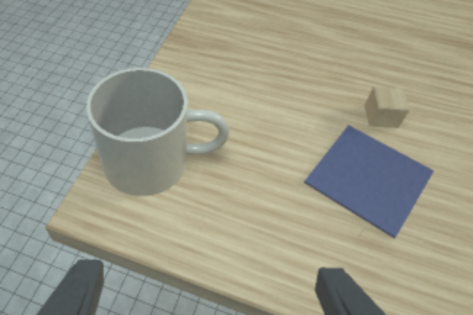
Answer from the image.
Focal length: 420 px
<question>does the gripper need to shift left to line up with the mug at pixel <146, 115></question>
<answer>yes</answer>
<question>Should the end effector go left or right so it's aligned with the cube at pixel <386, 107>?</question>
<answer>Going by the photo, right.</answer>
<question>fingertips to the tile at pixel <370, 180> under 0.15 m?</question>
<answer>no</answer>
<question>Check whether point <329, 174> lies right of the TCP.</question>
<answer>yes</answer>
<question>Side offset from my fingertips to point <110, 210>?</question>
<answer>Estimate: 74 mm left.</answer>
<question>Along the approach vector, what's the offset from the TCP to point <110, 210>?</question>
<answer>220 mm ahead.</answer>
